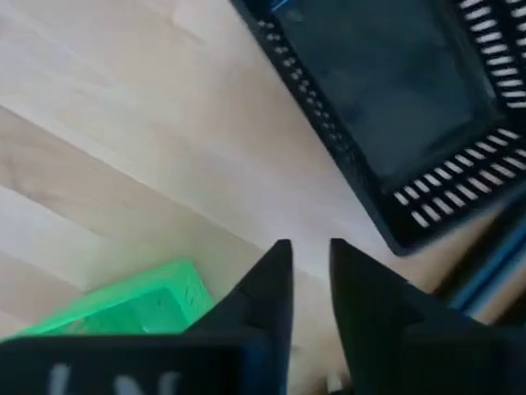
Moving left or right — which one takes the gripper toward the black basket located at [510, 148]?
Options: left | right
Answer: right
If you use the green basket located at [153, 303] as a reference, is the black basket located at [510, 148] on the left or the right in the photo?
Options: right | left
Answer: right
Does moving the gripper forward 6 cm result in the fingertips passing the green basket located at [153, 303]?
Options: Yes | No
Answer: No
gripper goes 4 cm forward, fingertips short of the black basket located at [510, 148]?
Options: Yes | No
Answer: Yes
